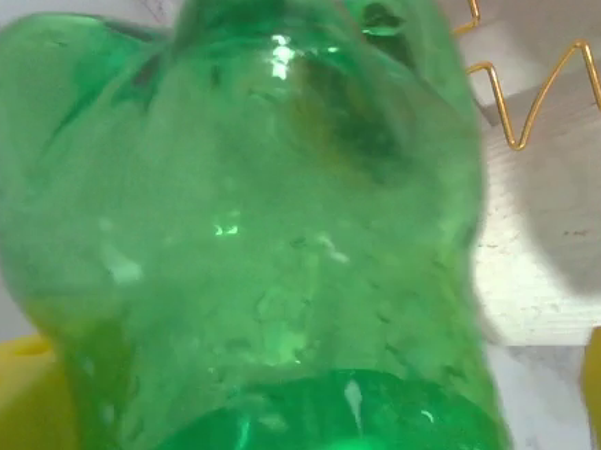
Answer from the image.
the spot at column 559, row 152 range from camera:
0.409 meters
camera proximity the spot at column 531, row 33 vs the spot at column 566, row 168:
the spot at column 566, row 168
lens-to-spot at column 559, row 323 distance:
0.441 meters
